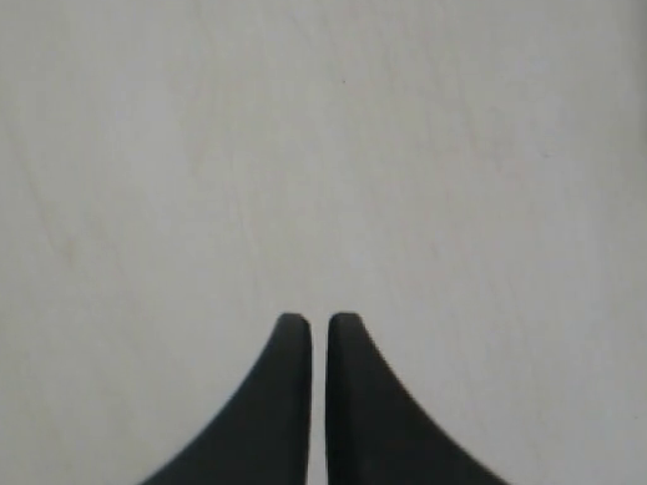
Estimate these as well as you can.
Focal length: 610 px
Taking 10 centimeters as the threshold, is the point at (69, 34) beyond it from the camera?
A) Yes
B) No
-> A)
Tell me how far into the scene the point at (503, 423) sits, measured from the camera.
A) 22.5 centimeters
B) 33.4 centimeters
-> A)
Is the gap between the camera and the point at (158, 223) smaller than 50 centimeters?
A) Yes
B) No
-> A)
Compute the depth of the point at (110, 261) in camera coordinates.
A) 12.8 centimeters
B) 22.6 centimeters
C) 7.2 centimeters
-> B)
